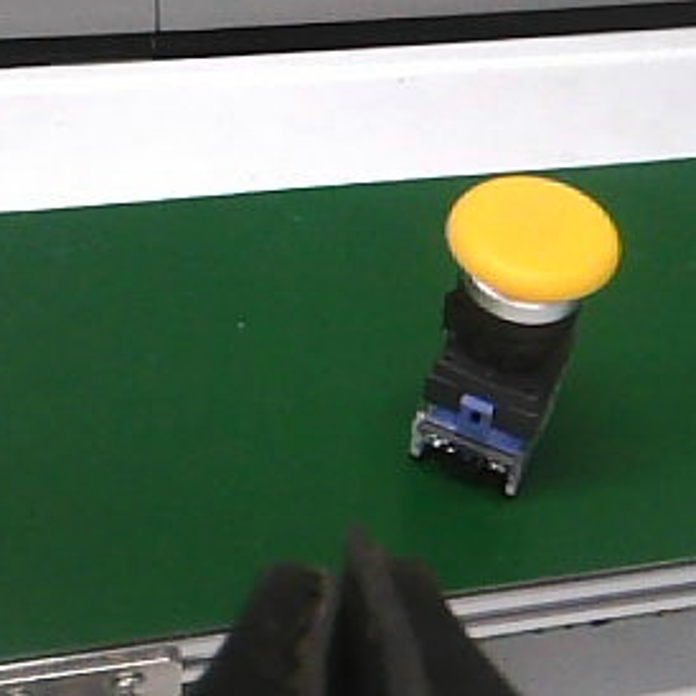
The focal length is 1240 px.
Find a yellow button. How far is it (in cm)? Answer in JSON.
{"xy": [534, 237], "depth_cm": 26.6}
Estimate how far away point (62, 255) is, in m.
0.363
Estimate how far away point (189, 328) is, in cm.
34.9
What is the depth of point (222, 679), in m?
0.093
